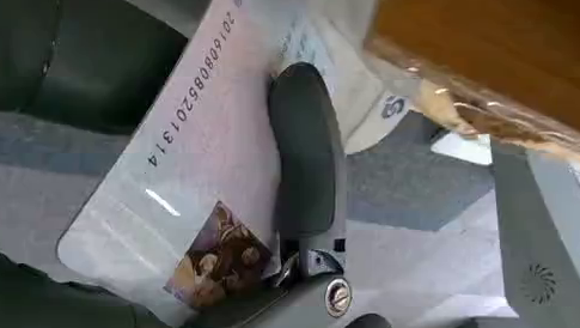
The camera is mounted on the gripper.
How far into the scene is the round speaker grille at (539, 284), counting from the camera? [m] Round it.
approx. 1.2 m
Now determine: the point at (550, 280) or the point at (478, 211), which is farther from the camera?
the point at (478, 211)
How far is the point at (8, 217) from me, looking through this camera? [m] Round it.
approx. 1.5 m
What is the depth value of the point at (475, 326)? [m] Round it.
approx. 3.0 m
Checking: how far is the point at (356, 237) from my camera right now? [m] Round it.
approx. 1.9 m
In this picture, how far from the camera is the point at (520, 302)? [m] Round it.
approx. 1.2 m
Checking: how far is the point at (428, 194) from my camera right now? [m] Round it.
approx. 1.8 m
